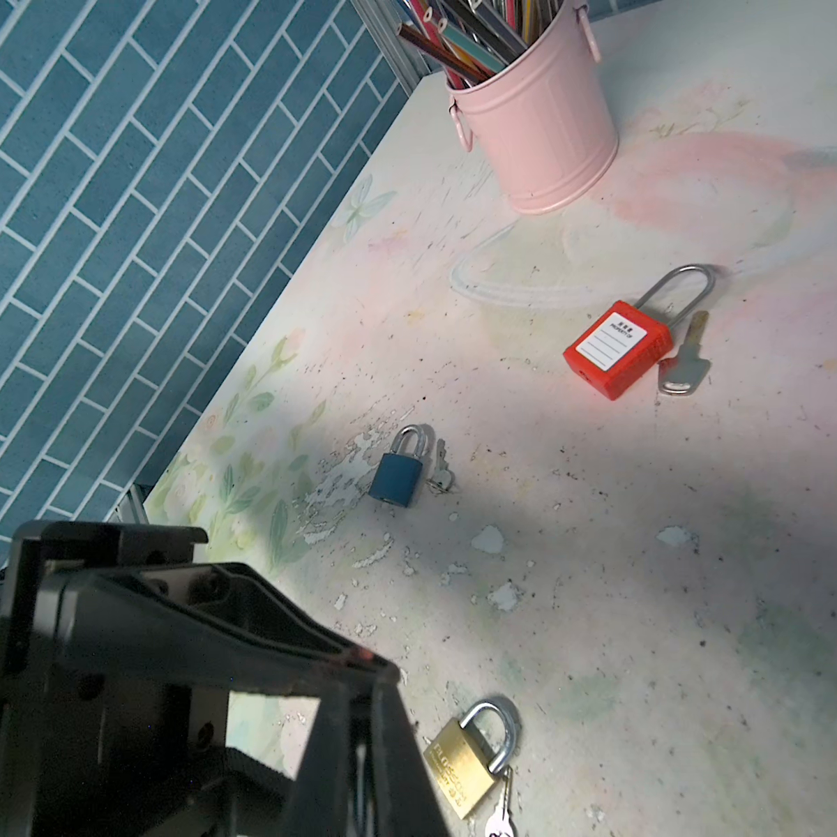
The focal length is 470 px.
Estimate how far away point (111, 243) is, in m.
0.60
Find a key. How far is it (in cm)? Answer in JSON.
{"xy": [503, 809], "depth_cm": 23.6}
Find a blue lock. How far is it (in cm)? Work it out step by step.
Location: (396, 478)
Opposite edges: (386, 502), (417, 426)
Size in pixels = √((417 - 386)² + (502 - 426)²) = 82 px
Real size ≈ 6.7 cm
Depth = focal length · real size / size in pixels = 470 · 6.7 / 82 = 38.4 cm
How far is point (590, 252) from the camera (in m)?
0.35
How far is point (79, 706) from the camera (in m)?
0.12
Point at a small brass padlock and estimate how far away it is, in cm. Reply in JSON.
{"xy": [466, 777], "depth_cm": 24.5}
